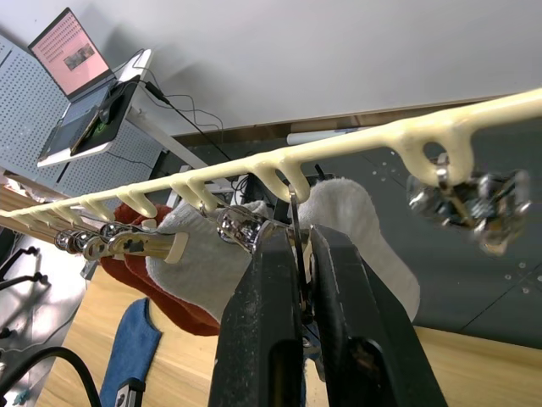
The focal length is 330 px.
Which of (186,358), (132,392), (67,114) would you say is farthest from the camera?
(67,114)

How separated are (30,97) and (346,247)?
1.79m

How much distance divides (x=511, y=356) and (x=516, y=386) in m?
0.02

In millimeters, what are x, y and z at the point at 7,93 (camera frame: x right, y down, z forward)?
(-1128, -461, 1387)

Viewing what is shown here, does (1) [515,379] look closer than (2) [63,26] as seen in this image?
Yes

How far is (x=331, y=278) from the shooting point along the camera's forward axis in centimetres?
7.1

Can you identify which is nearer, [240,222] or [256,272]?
[256,272]

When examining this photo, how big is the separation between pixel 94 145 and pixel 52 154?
293 millimetres

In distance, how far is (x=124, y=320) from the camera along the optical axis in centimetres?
50.1

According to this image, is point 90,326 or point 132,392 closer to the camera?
point 132,392

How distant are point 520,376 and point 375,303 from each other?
0.25 metres

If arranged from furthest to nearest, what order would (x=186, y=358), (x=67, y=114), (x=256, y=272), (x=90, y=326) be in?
1. (x=67, y=114)
2. (x=90, y=326)
3. (x=186, y=358)
4. (x=256, y=272)

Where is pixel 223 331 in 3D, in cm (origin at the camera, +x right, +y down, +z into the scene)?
(-0.9, 2.5, 6.4)

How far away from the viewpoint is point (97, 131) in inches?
40.85

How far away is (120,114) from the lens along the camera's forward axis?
0.99m

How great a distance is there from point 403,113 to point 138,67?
2.944ft

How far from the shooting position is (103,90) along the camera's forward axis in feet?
3.72

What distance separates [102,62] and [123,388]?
3.951ft

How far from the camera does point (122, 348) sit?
0.48 metres

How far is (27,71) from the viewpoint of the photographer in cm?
141.7

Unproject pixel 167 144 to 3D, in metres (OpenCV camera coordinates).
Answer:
(-0.375, -0.205, 1.183)

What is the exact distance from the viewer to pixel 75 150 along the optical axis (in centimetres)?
106.1

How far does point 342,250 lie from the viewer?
7.8 cm
